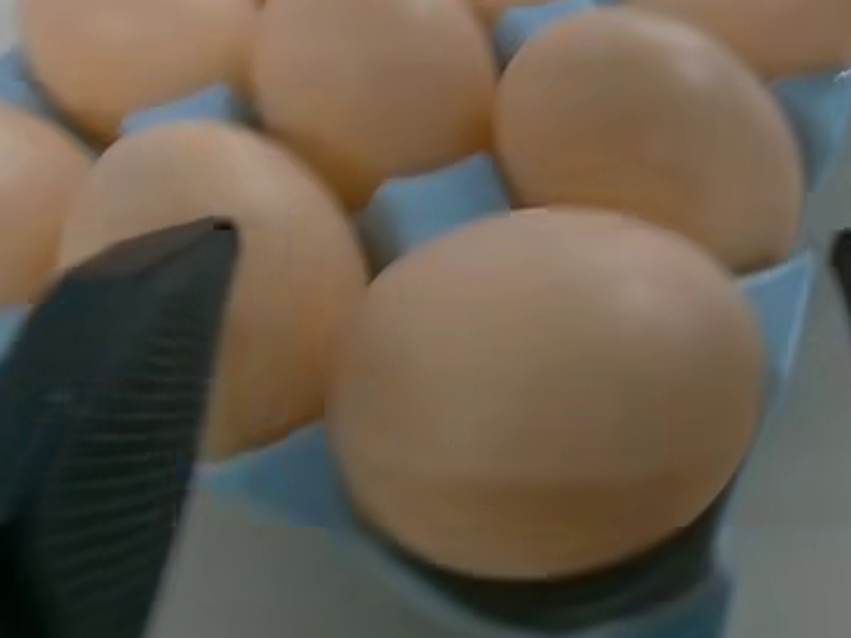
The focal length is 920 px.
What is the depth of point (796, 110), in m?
0.153
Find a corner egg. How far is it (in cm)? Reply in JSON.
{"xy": [548, 390], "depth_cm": 8.3}
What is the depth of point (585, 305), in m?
0.086
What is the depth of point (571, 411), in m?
0.082
